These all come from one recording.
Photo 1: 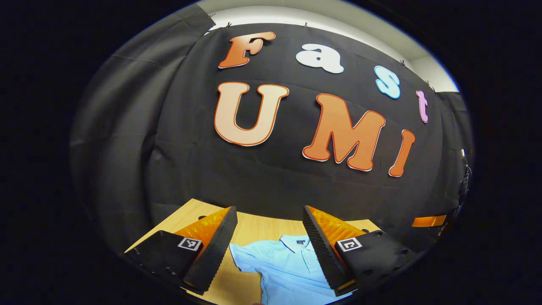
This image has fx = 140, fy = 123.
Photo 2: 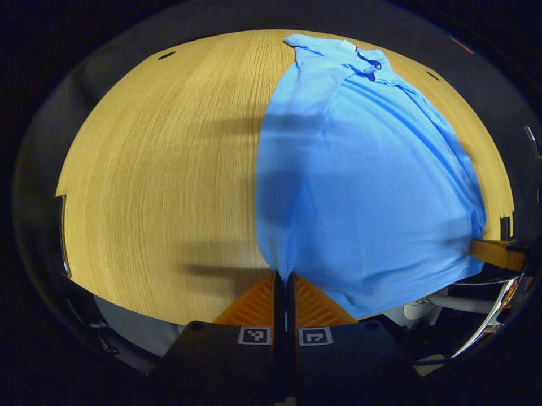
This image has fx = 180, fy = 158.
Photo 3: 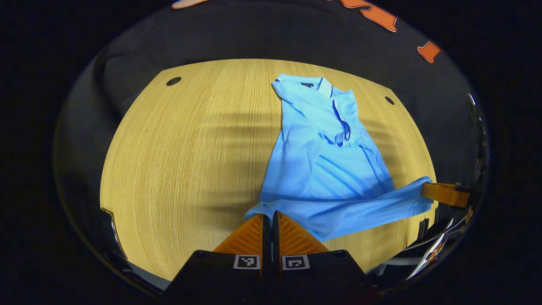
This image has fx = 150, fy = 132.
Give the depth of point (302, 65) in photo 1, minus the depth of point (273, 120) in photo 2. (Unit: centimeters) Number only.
32.7

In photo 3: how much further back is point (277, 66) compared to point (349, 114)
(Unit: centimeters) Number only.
11.4

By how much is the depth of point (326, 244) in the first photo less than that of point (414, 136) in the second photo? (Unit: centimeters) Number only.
9.7

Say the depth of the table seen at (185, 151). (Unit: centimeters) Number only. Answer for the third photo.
25.6

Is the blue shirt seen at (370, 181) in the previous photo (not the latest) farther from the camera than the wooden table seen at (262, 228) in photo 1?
No.

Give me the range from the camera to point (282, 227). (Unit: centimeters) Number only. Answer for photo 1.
56.3

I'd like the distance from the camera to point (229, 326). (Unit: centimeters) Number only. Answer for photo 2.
6.7

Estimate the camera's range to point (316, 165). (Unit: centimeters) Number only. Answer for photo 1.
55.9

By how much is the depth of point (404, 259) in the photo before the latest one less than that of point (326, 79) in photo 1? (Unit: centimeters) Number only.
36.5

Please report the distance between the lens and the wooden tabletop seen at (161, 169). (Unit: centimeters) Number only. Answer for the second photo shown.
16.8

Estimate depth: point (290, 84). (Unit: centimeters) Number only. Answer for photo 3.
37.5

